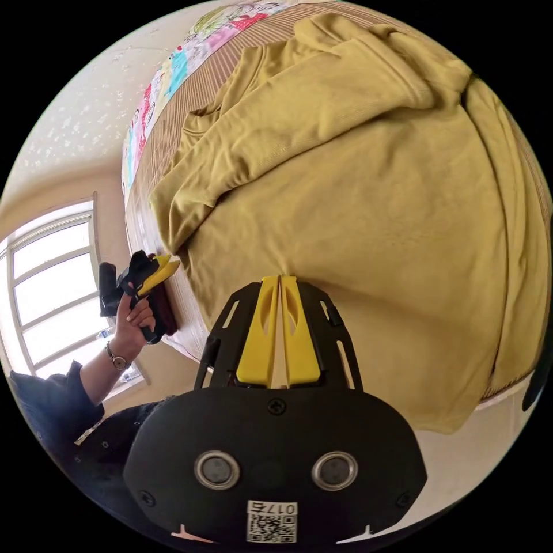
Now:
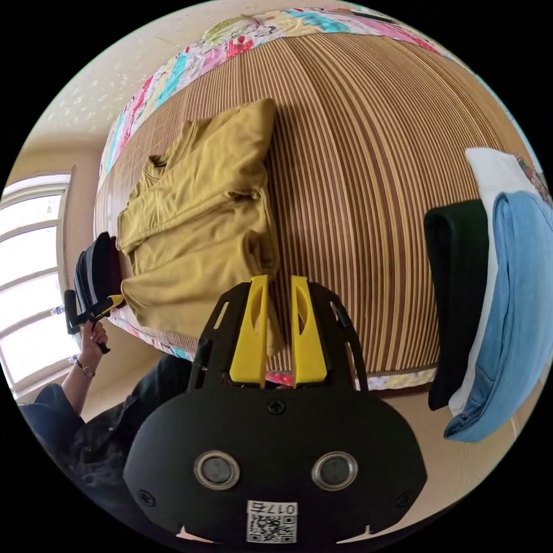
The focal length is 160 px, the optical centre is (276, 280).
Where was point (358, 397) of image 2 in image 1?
on the gripper
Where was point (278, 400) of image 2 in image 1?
on the gripper
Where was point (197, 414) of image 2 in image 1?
on the gripper
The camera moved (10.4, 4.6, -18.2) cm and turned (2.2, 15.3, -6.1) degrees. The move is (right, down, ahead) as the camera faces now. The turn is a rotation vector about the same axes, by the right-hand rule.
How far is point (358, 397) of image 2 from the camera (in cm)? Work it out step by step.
In image 1: it moves with the camera, so can't triangulate
Estimated depth ~ 4.4 cm
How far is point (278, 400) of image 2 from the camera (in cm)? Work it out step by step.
In image 1: it moves with the camera, so can't triangulate
Estimated depth ~ 4.5 cm
